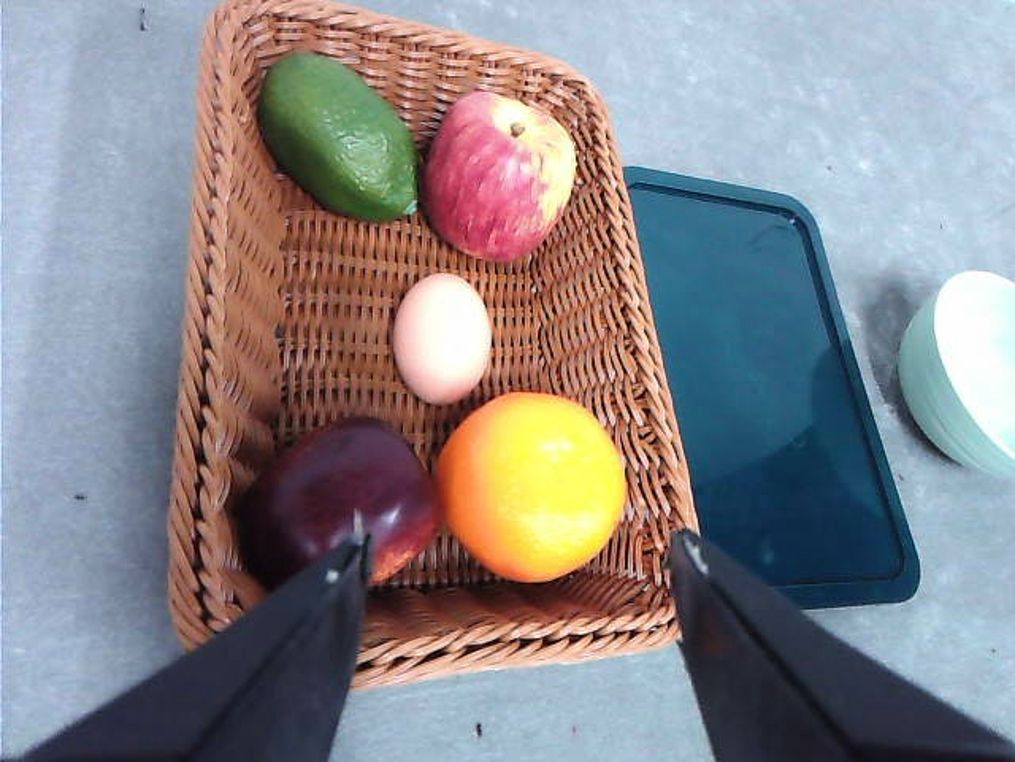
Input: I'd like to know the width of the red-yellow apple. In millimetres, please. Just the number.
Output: 67
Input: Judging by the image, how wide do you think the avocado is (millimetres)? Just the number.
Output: 54
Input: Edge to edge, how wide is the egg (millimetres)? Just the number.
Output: 42
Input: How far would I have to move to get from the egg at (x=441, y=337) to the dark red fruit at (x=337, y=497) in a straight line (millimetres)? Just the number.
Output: 92
